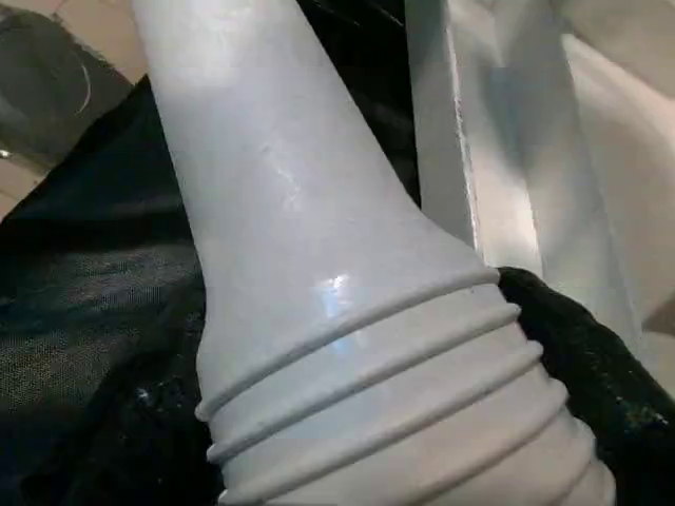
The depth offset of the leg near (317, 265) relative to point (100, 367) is -58 millimetres.
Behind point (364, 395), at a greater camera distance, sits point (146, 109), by 100 millimetres.
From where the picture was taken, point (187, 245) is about 138 millimetres away.
